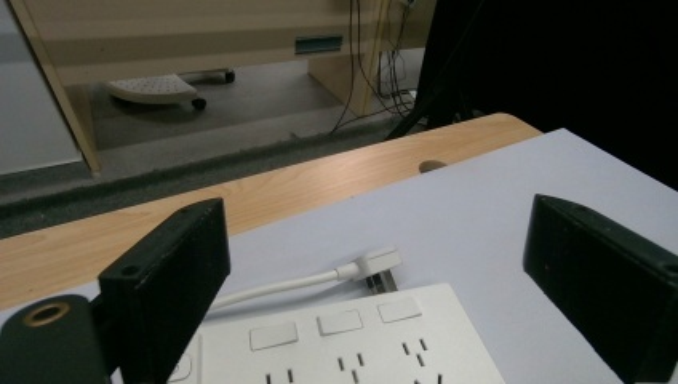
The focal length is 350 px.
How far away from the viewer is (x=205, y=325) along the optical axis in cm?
24.6

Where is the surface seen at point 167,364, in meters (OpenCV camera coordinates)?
(-0.034, 0.035, 0.069)

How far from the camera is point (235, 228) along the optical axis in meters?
0.35

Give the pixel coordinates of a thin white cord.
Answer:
[280, 284]

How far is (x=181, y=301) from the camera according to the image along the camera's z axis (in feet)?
0.24

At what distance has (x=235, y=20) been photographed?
119.4cm

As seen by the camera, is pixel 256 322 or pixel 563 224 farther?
pixel 256 322

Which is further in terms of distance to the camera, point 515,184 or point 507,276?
point 515,184

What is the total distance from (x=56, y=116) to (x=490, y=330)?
1358 mm

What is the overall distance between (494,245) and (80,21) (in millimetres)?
1235

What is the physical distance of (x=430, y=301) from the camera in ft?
0.83

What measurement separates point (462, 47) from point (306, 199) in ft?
3.88

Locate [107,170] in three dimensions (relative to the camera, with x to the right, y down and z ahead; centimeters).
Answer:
(-86.8, -7.9, 129.8)

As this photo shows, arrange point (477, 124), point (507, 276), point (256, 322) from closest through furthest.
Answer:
point (256, 322), point (507, 276), point (477, 124)

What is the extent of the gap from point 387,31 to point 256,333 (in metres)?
1.55

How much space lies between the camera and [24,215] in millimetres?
1100

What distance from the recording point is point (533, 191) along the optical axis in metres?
0.41

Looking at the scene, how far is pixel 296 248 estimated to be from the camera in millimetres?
310
